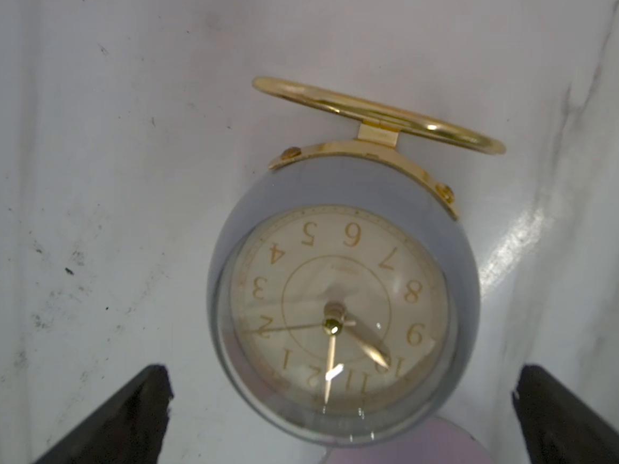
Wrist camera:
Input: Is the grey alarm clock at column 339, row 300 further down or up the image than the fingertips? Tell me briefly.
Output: In the image, the grey alarm clock at column 339, row 300 appears further up.
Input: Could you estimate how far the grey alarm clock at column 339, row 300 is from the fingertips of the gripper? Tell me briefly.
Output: The fingertips are 2.2 centimeters from the grey alarm clock at column 339, row 300.
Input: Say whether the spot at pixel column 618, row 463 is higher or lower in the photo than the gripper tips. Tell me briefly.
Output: The spot at pixel column 618, row 463 is lower in the photo.
